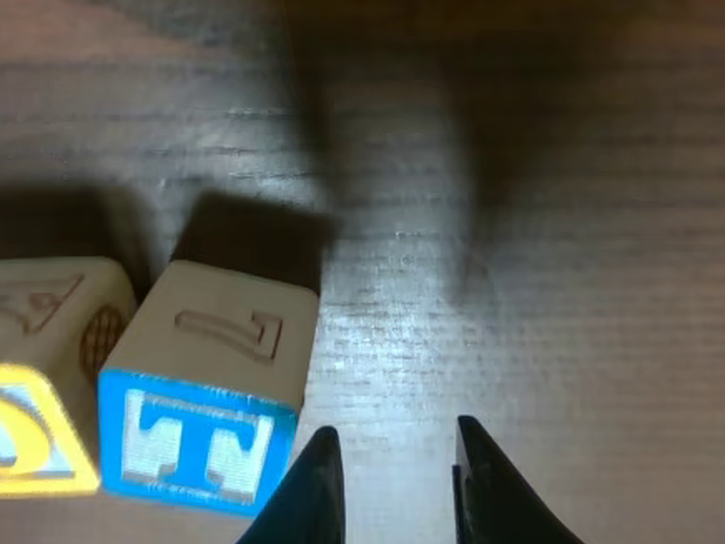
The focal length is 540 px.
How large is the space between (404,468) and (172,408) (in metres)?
0.070

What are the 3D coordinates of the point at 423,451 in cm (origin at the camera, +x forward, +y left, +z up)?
(13.0, -1.5, -4.3)

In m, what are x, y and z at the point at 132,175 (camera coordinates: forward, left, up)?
(0.095, 0.040, 0.017)

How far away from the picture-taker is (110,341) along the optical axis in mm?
97

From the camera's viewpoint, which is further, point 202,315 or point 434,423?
point 434,423

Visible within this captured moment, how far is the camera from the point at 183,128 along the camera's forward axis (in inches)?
3.54

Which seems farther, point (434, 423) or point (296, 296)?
point (434, 423)

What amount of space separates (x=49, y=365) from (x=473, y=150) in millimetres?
74

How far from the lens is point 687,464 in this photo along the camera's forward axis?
0.129 meters

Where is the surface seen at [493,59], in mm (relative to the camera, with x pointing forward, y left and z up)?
(82, -20, 33)

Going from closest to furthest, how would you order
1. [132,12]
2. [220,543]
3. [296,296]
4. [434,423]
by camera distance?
[132,12]
[296,296]
[434,423]
[220,543]

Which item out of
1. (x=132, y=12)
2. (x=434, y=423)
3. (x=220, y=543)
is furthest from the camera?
(x=220, y=543)

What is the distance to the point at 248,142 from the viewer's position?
0.297 ft

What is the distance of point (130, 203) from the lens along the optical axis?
98 mm

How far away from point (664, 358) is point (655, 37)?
0.066m

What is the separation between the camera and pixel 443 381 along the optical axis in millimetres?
117

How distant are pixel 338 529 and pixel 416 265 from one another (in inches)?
1.87

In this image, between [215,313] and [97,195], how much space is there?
0.100 feet

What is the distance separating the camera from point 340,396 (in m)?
0.121

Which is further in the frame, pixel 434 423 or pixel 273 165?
pixel 434 423

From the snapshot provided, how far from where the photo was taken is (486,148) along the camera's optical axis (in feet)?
0.293

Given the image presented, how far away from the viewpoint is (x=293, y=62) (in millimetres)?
83

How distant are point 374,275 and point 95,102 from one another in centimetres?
5.6
